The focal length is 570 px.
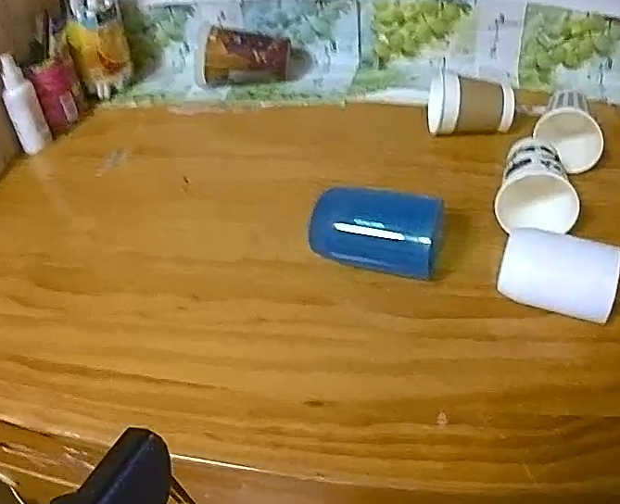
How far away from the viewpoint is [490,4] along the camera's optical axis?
62.5 cm

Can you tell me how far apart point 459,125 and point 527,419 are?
1.075 feet

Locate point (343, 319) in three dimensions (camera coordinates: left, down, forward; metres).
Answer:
(-0.026, 0.052, 0.441)

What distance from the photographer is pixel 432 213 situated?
0.427m

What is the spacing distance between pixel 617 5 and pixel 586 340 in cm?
44.5

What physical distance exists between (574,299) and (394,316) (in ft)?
0.455

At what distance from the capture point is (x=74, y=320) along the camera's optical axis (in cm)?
47.0

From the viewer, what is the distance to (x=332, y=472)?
35.3 centimetres

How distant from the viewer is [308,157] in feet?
1.940

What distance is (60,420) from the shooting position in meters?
0.401

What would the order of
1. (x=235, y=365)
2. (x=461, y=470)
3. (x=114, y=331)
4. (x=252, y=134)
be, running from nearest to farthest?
(x=461, y=470) < (x=235, y=365) < (x=114, y=331) < (x=252, y=134)

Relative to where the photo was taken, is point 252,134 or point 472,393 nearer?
point 472,393

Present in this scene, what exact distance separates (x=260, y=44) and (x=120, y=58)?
0.203m

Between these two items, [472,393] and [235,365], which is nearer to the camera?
[472,393]

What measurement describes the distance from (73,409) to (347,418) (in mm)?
215

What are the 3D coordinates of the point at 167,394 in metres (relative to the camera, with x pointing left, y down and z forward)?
(0.109, 0.105, 0.409)

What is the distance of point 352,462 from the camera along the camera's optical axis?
0.357 metres

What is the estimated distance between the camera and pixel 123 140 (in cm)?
65.8

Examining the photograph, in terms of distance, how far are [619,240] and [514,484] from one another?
26.2 cm

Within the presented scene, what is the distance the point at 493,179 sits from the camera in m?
0.539

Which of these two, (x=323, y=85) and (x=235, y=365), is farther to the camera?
(x=323, y=85)

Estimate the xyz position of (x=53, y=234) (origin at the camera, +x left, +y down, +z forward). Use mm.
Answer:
(269, -19, 552)

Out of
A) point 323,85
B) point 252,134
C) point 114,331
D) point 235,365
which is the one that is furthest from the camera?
point 323,85
